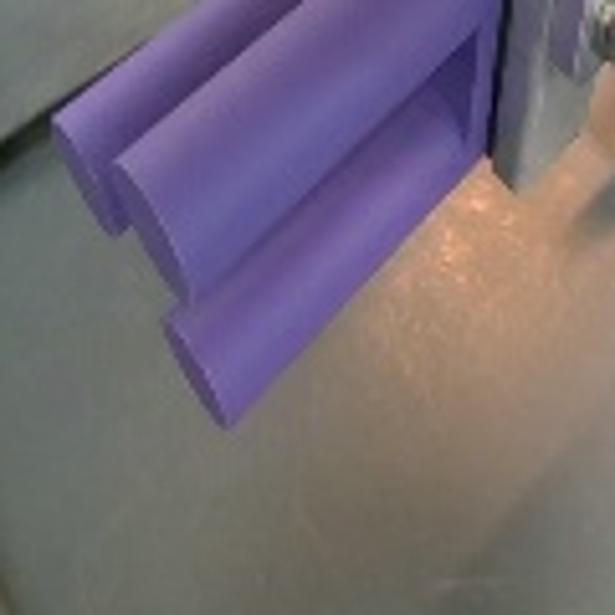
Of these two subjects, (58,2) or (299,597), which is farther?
(58,2)

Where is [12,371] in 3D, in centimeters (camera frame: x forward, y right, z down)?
(24.5, -8.5, 1.3)

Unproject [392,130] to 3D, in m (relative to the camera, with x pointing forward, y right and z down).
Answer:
(0.119, 0.013, -0.020)

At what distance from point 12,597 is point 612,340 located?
6.77 inches

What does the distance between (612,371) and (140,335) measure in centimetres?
13.9

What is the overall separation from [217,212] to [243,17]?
3.0 centimetres

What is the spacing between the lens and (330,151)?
0.336 feet

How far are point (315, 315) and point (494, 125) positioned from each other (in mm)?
39

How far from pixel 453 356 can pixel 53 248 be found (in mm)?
129

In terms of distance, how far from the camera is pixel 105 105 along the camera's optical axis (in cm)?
10.6

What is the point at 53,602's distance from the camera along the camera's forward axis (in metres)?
0.215

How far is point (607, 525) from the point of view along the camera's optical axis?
0.210m

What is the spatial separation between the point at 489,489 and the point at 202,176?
14.7 centimetres

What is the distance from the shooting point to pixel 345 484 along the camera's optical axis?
0.221 metres

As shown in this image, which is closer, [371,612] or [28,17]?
[371,612]

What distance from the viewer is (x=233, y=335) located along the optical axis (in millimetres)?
106

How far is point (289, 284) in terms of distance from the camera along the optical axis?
11.0 centimetres

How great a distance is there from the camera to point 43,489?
9.00 inches

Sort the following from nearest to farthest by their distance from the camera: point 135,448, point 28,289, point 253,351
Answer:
point 253,351 < point 135,448 < point 28,289

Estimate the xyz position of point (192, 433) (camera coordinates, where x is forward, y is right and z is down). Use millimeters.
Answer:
(232, -32, 26)

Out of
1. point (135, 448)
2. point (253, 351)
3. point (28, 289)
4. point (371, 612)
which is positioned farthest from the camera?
point (28, 289)

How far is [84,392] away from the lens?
0.240 meters

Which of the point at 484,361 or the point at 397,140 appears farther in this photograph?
the point at 484,361
